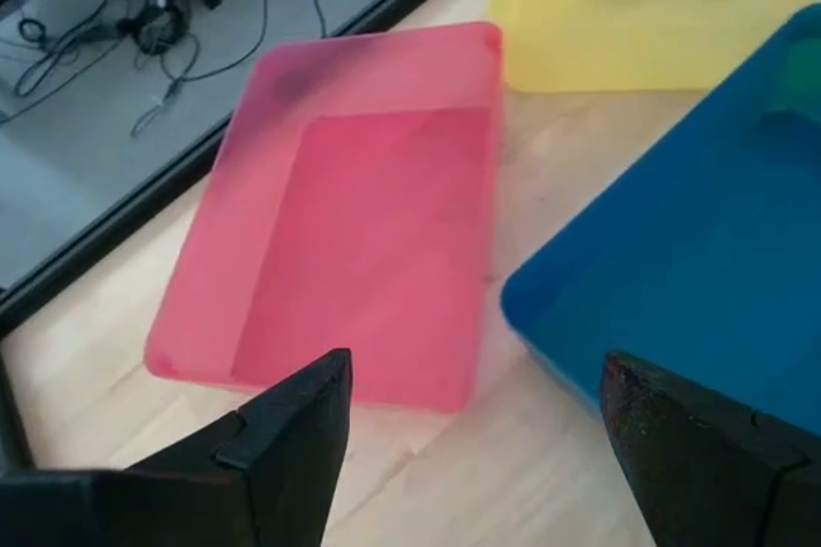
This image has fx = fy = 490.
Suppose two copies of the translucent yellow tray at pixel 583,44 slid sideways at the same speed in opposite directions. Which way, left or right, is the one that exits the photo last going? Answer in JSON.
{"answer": "left"}
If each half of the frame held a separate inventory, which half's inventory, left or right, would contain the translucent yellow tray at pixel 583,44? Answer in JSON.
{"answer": "right"}
